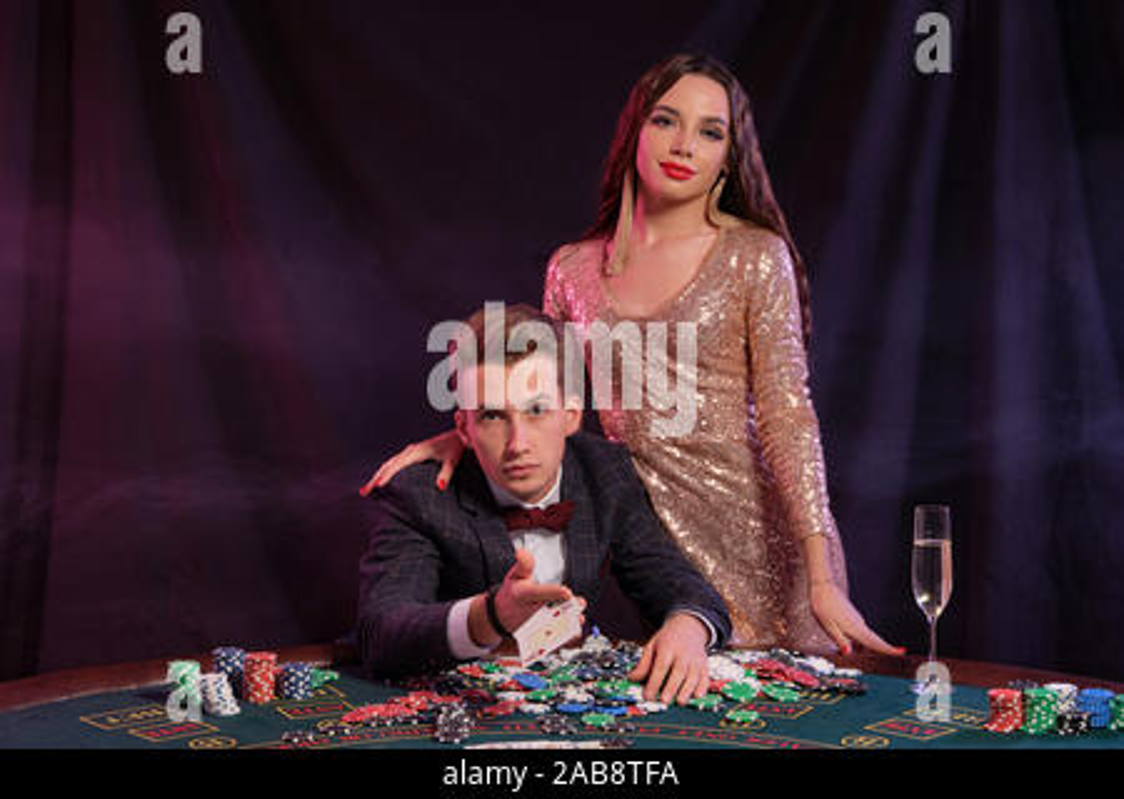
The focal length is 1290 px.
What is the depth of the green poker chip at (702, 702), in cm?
200.0
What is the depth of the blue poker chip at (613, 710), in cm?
195.1
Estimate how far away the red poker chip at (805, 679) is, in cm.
213.7
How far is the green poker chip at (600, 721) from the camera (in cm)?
187.8
